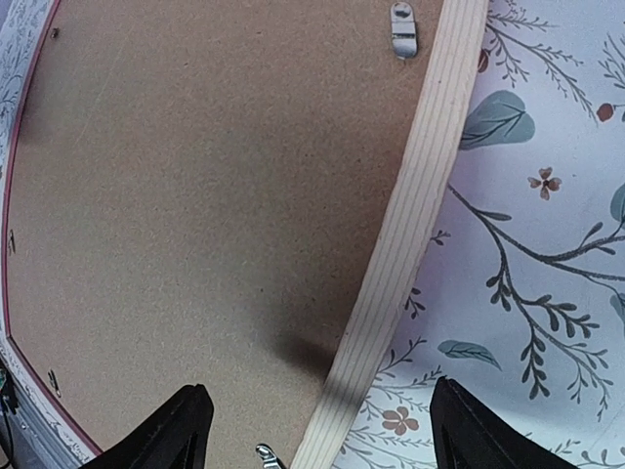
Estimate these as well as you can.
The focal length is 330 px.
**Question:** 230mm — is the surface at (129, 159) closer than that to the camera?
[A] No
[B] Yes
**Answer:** [B] Yes

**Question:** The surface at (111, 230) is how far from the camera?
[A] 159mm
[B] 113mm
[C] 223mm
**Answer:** [A] 159mm

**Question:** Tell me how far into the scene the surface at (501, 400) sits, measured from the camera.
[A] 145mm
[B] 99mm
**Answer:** [B] 99mm

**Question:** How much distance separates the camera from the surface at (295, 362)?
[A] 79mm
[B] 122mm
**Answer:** [B] 122mm

